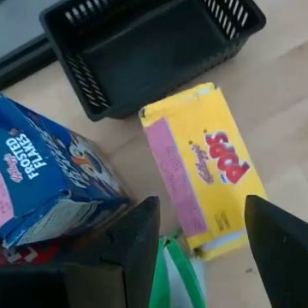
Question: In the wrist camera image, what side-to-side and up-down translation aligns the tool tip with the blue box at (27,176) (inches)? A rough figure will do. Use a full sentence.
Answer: Aligning the claw with the blue box at (27,176) in the tool frame takes 3 inches to the left and 0 inches up.

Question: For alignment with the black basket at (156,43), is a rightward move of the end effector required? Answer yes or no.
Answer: No.

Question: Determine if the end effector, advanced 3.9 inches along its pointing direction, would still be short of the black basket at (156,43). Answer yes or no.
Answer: Yes.

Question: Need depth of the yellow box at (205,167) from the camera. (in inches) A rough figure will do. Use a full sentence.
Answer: Along the camera's viewing axis, the yellow box at (205,167) is 5 inches out.

